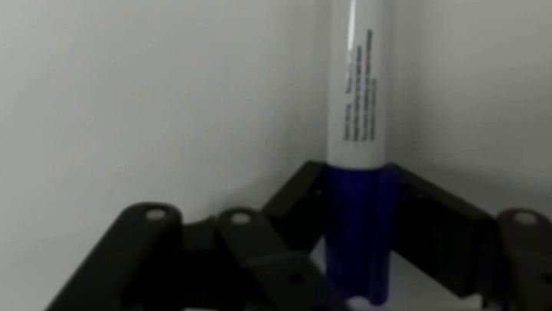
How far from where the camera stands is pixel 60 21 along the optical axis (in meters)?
0.171

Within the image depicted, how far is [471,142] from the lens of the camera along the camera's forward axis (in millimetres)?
172

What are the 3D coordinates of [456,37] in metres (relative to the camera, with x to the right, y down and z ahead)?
(0.053, -0.034, 0.165)

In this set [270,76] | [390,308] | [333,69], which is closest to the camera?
[390,308]

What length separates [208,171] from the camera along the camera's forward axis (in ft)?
0.589

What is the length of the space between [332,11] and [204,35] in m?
0.043

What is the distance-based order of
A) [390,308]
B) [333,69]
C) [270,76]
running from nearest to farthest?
[390,308]
[333,69]
[270,76]

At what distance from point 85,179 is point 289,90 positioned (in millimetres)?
73

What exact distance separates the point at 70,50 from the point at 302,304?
11.9 cm

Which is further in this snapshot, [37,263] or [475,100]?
[37,263]

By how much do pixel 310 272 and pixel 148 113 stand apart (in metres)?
0.093

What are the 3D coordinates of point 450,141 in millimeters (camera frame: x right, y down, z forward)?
(52, -4, 172)

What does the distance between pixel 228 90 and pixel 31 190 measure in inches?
2.96

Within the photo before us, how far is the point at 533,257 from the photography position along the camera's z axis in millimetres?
106

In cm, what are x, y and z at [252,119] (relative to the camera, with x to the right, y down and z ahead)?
(-0.8, -1.1, 17.5)

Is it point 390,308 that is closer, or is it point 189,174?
point 390,308

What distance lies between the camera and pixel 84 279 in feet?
0.333

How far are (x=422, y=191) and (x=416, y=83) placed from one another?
0.137ft

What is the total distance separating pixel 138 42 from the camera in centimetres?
17.1

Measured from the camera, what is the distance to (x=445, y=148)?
173 mm

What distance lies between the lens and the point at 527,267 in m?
0.102

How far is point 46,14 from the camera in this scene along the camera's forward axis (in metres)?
0.171

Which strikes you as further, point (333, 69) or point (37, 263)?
point (37, 263)
